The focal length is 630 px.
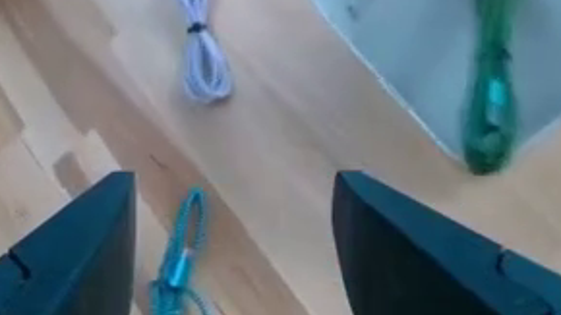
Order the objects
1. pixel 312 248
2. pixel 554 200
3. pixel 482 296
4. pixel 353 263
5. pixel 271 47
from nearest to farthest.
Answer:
1. pixel 482 296
2. pixel 353 263
3. pixel 554 200
4. pixel 312 248
5. pixel 271 47

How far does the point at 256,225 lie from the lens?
1.317ft

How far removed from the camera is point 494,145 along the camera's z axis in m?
0.285

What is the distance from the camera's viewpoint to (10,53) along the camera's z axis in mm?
470

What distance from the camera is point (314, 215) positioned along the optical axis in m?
0.394

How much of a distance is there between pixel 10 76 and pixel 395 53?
29.1cm

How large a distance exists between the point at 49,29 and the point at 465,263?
452 millimetres

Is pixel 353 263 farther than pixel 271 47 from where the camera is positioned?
No

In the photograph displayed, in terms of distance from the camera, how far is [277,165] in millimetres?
404

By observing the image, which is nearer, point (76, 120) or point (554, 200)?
point (554, 200)

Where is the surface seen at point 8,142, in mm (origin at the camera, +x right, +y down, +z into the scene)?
(-208, -11, 456)

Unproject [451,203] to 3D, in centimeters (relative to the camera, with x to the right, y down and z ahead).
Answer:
(9.4, 2.5, 37.7)

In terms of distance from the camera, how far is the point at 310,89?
1.337ft

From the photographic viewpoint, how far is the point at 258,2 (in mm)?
426

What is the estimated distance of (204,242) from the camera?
1.334 ft

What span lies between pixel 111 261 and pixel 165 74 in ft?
1.192

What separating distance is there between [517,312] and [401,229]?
0.021m

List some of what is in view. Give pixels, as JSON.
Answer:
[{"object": "green cable", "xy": [494, 57]}]
